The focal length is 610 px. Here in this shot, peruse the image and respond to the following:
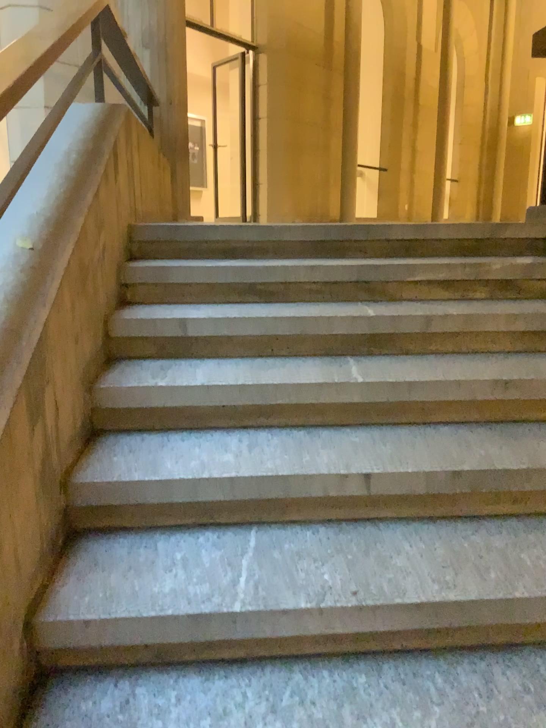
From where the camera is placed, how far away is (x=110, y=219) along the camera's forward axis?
7.35 ft

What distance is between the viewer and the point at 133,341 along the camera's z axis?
6.84 feet

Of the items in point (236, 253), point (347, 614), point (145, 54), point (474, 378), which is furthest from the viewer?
point (145, 54)

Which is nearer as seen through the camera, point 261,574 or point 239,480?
point 261,574

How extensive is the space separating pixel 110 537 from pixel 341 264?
5.16ft

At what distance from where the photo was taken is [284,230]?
8.89ft

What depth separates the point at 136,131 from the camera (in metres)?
2.95

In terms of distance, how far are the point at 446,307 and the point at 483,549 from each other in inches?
43.2

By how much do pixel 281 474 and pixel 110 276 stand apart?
104 cm

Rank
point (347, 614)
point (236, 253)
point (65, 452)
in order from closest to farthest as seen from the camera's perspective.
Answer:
point (347, 614), point (65, 452), point (236, 253)

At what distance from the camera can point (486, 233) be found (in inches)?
109

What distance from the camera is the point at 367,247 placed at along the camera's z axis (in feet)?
8.90

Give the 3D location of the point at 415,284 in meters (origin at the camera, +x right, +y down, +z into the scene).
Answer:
(0.59, -0.29, 2.48)

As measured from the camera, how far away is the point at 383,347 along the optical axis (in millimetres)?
2176

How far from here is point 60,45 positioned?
5.62ft

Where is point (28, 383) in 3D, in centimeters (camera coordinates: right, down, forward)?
(-51, 6, 126)

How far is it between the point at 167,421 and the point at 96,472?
0.30 metres

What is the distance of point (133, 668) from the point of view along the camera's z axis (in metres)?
1.29

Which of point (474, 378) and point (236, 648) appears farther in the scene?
point (474, 378)

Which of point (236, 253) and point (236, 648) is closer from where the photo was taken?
point (236, 648)

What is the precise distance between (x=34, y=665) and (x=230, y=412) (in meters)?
0.83

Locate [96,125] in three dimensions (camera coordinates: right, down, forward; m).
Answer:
(-0.70, -0.93, 2.43)

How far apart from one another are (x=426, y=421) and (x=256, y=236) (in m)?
1.21
